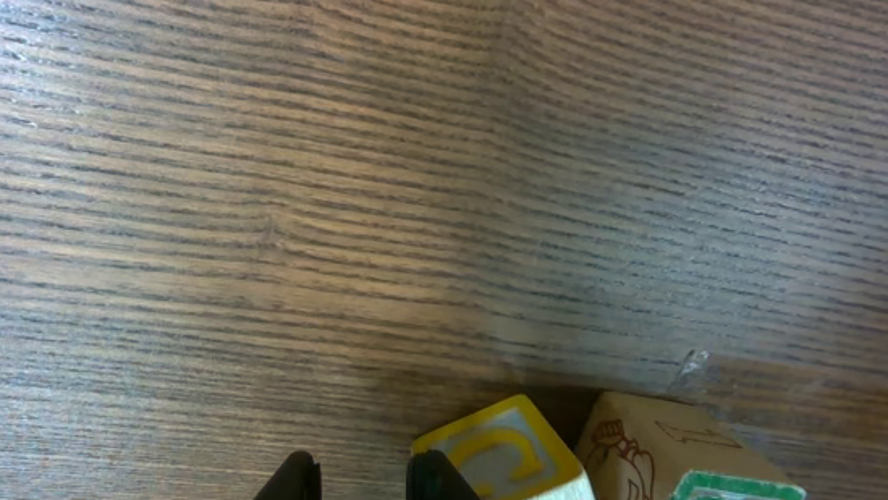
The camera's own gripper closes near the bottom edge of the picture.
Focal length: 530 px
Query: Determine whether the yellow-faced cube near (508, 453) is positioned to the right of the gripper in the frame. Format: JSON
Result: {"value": true}
